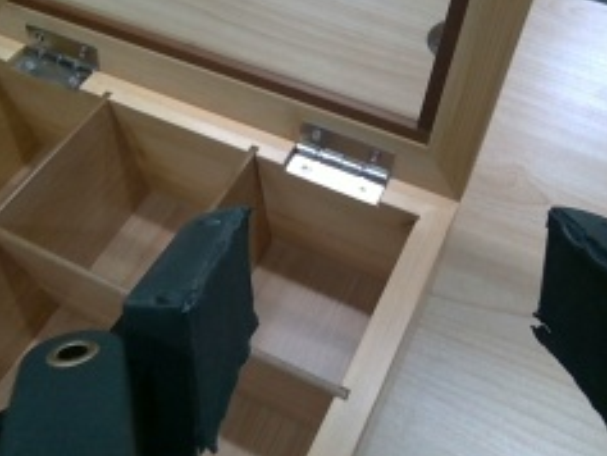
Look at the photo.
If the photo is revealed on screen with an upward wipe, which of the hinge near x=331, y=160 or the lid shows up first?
The hinge.

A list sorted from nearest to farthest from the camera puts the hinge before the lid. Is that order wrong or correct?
Correct.

